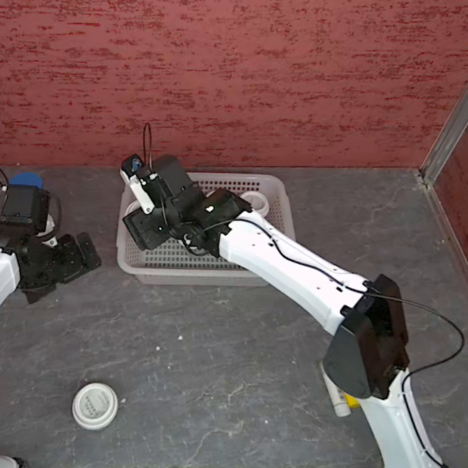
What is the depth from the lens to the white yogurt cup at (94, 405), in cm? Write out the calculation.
Opposite edges: (71, 414), (117, 396)
Real size ≈ 7.6 cm
Apparent size = sqrt((117 - 71)^2 + (414 - 396)^2) = 49 px
Focal length ≈ 490 px
Distance = focal length * real size / apparent size = 490 * 7.6 / 49 = 76.0 cm
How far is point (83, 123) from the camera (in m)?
1.160
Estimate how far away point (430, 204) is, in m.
1.219
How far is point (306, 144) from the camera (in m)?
1.210
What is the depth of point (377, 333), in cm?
57.6
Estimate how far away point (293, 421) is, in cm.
85.2
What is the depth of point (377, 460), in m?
0.811
